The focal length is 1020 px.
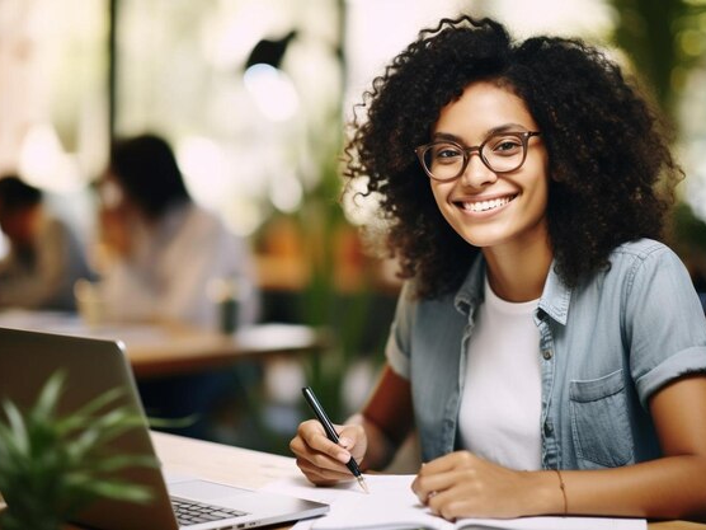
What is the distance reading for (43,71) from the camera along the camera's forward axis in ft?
21.8

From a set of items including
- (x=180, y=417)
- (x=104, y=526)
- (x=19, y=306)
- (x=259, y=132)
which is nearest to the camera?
(x=104, y=526)

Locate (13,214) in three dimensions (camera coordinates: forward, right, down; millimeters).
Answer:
(4535, -1500, -224)

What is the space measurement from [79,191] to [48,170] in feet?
0.92

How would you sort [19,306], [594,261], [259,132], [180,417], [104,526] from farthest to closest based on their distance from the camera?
[259,132] → [19,306] → [180,417] → [594,261] → [104,526]

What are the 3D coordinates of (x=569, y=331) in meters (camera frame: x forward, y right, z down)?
(1.54, 0.33, 0.10)

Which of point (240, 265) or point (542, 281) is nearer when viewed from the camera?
point (542, 281)

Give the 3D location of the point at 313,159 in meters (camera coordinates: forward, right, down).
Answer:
(3.88, -0.15, -0.40)

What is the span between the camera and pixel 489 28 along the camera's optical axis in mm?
1693

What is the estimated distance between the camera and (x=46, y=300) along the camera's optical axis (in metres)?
4.45

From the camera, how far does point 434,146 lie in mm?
1572

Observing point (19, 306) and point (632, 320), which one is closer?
point (632, 320)

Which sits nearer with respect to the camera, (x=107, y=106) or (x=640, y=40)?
(x=640, y=40)

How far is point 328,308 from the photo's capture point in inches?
153

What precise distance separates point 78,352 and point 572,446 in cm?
78

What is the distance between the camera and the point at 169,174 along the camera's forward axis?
386cm

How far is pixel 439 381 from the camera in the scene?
67.6 inches

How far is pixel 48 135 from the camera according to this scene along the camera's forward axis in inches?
261

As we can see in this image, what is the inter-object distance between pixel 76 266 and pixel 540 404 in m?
3.27

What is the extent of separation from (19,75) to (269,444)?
388 centimetres

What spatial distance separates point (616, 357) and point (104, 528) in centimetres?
75

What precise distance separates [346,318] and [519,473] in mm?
2692

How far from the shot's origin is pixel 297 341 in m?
3.56
